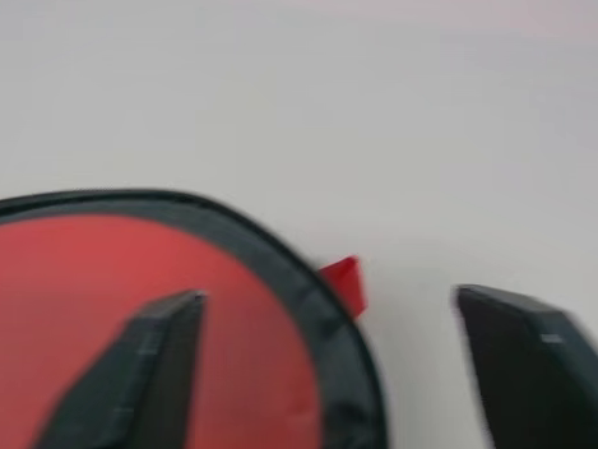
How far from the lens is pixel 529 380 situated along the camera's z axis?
0.077 m

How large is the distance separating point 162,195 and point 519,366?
0.140 meters

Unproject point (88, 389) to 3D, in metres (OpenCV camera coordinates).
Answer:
(-0.028, 0.022, 0.064)

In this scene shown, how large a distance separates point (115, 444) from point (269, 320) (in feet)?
0.297

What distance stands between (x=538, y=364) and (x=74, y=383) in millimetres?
67

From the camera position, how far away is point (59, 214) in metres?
0.171

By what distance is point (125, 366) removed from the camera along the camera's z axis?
6.8 cm

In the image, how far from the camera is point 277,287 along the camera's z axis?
15.6 cm

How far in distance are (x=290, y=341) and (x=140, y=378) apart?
8.1 cm

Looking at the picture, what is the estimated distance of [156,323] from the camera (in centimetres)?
7.7

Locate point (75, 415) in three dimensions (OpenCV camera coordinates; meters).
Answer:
(-0.028, 0.024, 0.061)

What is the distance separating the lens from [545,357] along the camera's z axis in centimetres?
7.4

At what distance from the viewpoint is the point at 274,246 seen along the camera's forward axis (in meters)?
0.176

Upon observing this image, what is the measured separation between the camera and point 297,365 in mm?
140

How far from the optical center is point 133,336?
0.074m

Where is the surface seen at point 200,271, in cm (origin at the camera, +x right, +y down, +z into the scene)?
(-3.1, 1.5, 15.5)
